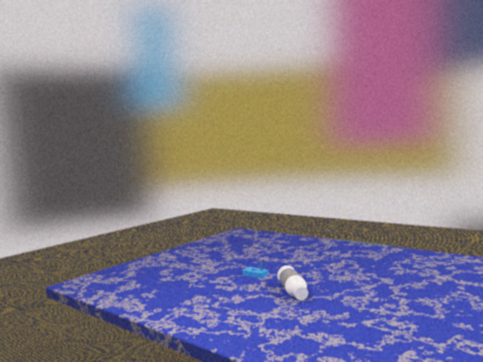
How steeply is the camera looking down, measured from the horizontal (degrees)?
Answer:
6 deg
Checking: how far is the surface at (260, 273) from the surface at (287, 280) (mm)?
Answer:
147 millimeters
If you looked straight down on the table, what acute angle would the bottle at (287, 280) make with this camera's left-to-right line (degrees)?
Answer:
82 deg
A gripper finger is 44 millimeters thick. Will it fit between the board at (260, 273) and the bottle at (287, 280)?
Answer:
Yep
